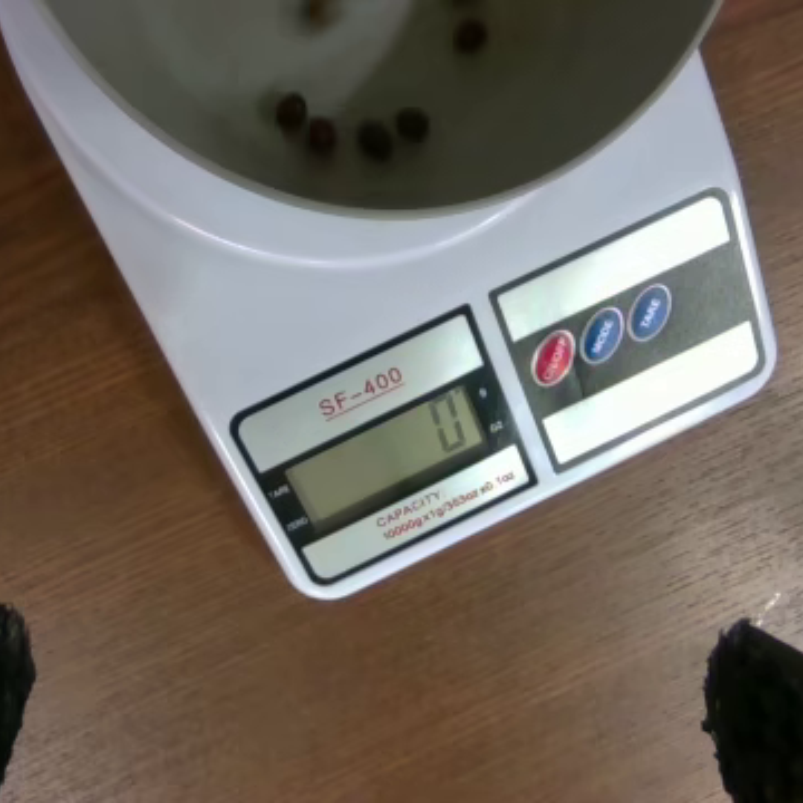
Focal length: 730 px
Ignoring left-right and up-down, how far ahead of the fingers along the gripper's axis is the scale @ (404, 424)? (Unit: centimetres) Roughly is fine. 10 cm
